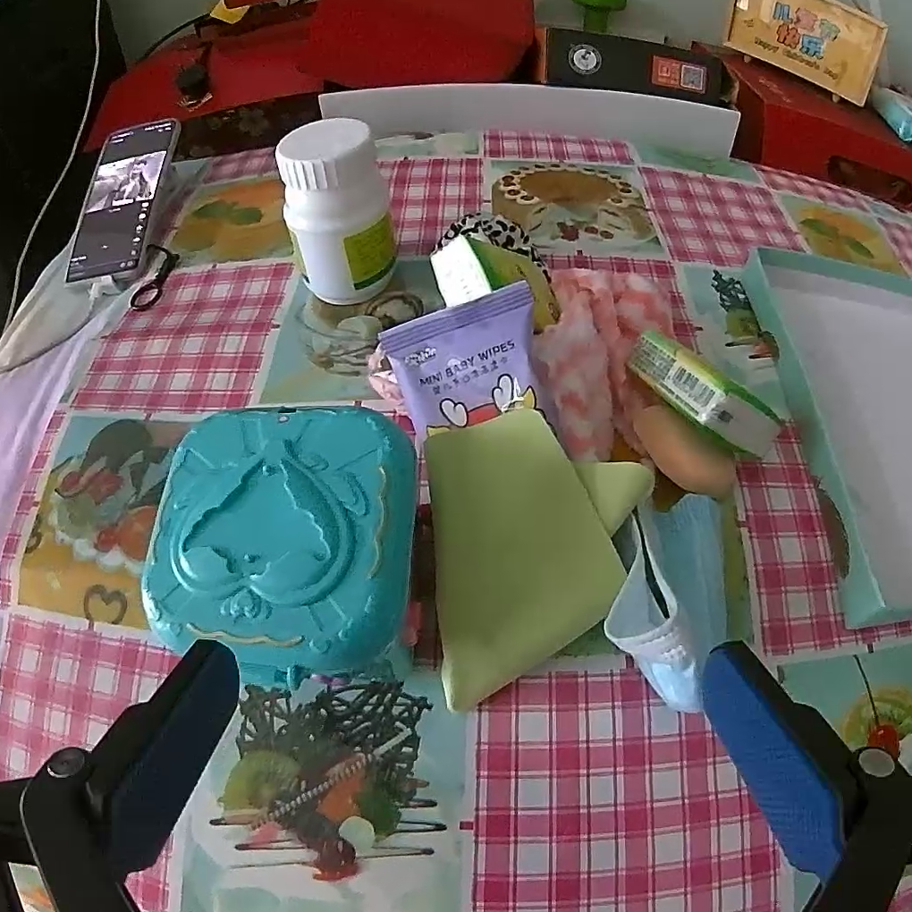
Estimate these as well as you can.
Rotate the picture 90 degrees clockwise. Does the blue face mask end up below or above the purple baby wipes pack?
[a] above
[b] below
b
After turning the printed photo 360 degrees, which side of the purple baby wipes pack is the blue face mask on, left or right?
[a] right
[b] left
a
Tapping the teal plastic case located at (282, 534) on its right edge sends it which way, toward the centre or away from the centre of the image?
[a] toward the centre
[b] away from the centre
b
